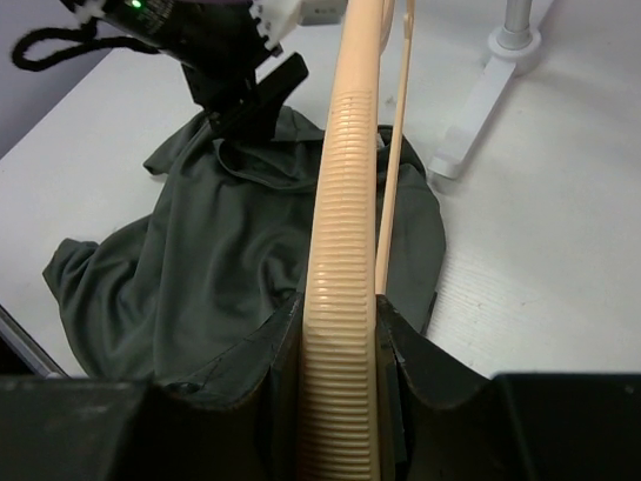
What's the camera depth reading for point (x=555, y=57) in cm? About 49.9 cm from the camera.
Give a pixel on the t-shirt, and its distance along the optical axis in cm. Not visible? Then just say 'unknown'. (x=224, y=240), 47.4 cm
